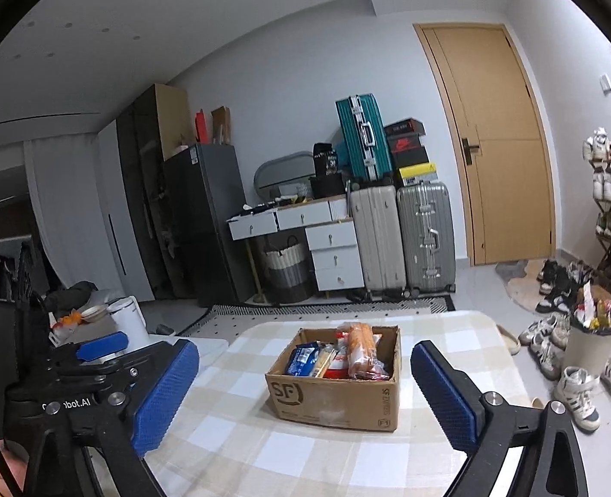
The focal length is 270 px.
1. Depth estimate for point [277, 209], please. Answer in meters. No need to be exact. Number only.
2.0
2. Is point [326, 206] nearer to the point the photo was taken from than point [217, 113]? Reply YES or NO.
YES
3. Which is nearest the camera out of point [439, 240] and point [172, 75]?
point [439, 240]
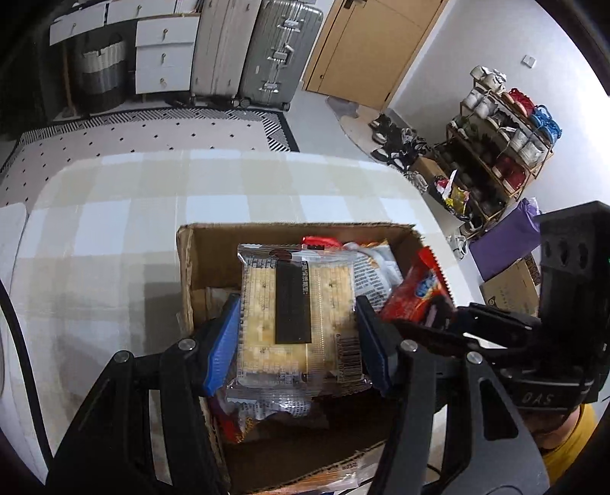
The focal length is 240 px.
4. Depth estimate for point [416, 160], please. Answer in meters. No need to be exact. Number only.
1.4
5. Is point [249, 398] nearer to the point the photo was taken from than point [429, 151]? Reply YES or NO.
YES
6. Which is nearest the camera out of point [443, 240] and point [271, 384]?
point [271, 384]
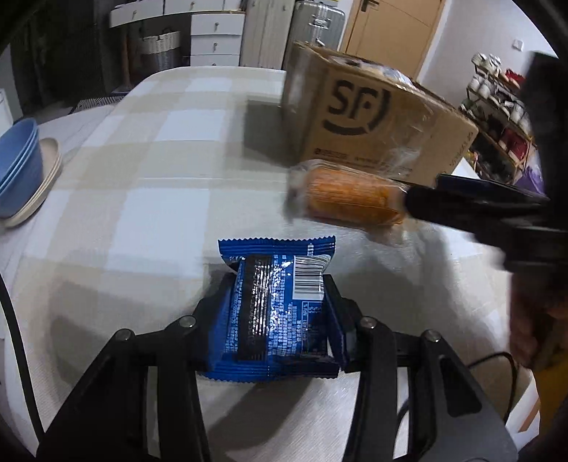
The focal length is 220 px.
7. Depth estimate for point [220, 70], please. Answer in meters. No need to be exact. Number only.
0.3
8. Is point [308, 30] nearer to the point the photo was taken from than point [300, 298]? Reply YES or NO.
NO
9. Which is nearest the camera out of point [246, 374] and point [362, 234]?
point [246, 374]
